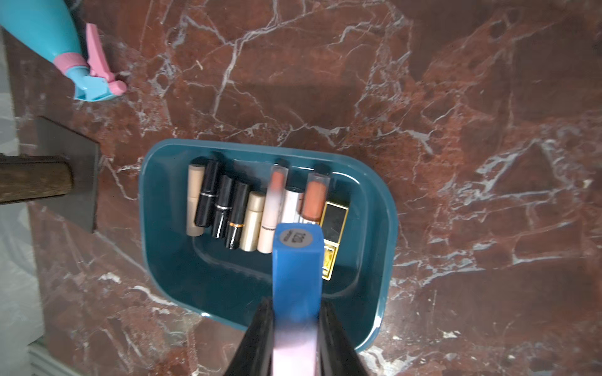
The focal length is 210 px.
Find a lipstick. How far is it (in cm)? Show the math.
Pixel: (222, 202)
Edge pixels: (219, 238), (226, 175)
Size in the image = √((226 − 219)² + (238 − 175)²) = 63 px
Physical size ≈ 7.2 cm
Distance = focal length × physical size ÷ size in the image = 210 × 7.2 ÷ 63 = 24.0 cm
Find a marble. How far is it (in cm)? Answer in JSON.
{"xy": [454, 91], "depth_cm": 18.2}
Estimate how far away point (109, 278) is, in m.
0.362
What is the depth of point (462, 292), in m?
0.204
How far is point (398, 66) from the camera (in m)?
0.192
